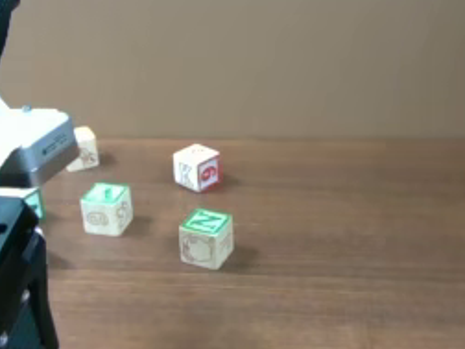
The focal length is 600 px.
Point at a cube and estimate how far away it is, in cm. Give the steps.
Position in the image: (207, 228)
Edges: (206, 209), (206, 266)
Apparent size = 266 − 209 = 57 px
Real size ≈ 4.1 cm
Distance = focal length × real size ÷ apparent size = 600 × 4.1 ÷ 57 = 43.2 cm
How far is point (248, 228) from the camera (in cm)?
47.8
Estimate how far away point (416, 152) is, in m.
0.605
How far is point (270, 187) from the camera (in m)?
0.540
